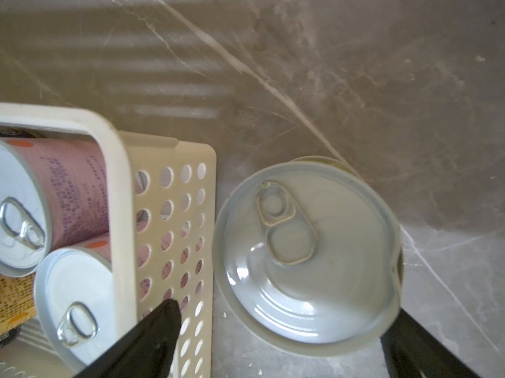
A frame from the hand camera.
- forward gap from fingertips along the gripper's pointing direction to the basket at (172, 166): 0.03 m.
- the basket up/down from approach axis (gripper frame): 0.05 m up.
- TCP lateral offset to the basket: 0.05 m left.
